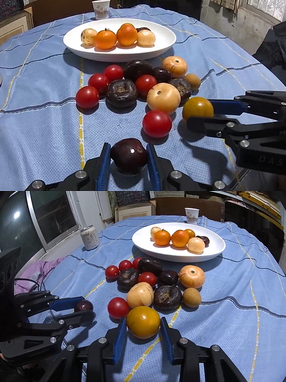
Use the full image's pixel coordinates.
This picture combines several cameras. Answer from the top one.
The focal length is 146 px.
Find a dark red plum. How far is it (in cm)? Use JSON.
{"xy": [129, 154], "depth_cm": 10.7}
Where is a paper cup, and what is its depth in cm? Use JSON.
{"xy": [101, 9], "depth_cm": 45.9}
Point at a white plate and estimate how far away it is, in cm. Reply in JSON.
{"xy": [163, 33], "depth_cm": 32.7}
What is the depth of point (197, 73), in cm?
24.8
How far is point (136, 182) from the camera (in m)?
0.126
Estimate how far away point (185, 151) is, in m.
0.146
